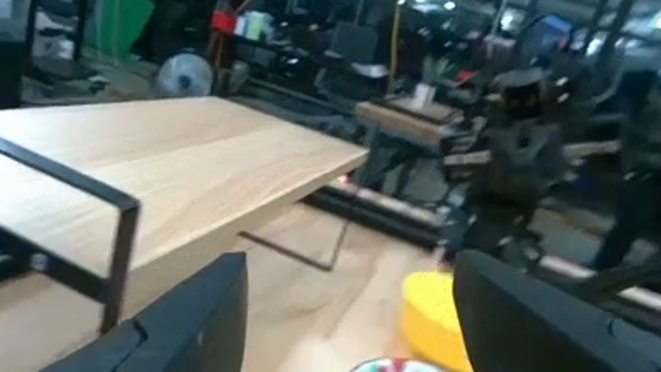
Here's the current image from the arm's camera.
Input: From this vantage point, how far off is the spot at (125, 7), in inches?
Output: Its depth is about 194.2 in.
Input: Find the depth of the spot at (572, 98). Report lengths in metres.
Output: 0.627 m.
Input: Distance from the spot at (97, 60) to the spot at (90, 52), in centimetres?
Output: Around 9.5 cm.
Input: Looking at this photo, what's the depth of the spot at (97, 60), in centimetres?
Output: The spot at (97, 60) sits about 498.4 cm away.
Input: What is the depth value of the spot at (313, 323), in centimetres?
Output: Depth: 50.7 cm.
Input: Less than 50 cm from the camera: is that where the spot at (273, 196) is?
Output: Yep.
